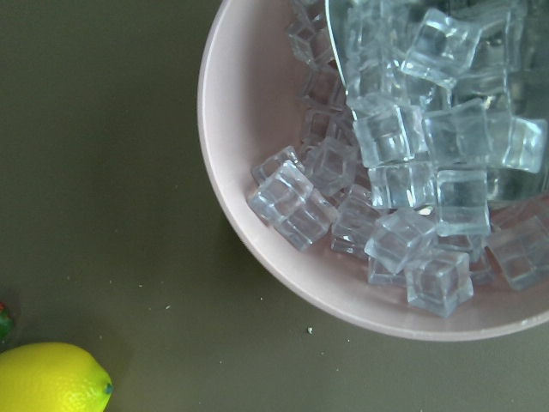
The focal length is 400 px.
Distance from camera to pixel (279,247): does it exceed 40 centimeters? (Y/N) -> N
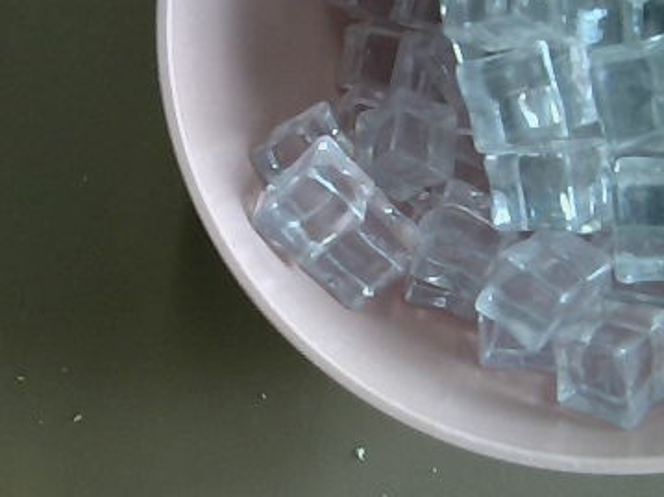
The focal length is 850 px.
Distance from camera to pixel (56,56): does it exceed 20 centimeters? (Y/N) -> Y
